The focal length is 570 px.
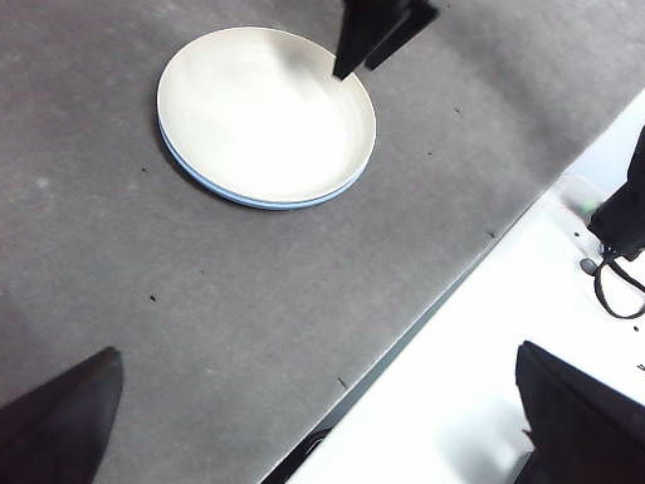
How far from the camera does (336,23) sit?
0.67 m

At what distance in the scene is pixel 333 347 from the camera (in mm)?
458

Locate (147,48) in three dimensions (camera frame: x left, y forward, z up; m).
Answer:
(0.175, 0.569, 0.195)

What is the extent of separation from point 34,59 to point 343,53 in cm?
28.6

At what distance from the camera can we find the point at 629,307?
21.56 inches

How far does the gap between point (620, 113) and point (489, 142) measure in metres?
0.21

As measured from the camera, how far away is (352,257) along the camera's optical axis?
506 mm

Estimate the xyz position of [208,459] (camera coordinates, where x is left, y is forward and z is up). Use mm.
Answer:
(78, 394, -147)

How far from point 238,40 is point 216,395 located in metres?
0.35

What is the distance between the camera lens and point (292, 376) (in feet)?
1.44

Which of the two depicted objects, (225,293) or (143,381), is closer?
(143,381)

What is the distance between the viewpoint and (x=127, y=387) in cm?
40.3

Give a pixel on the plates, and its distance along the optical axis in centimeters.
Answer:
(263, 110), 55.2 centimeters

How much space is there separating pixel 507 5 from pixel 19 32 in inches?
23.64

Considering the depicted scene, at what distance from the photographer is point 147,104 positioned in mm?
531

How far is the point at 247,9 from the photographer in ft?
2.09

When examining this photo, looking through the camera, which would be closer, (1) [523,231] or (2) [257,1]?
(1) [523,231]

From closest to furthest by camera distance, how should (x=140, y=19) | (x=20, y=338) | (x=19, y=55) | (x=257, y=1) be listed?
1. (x=20, y=338)
2. (x=19, y=55)
3. (x=140, y=19)
4. (x=257, y=1)
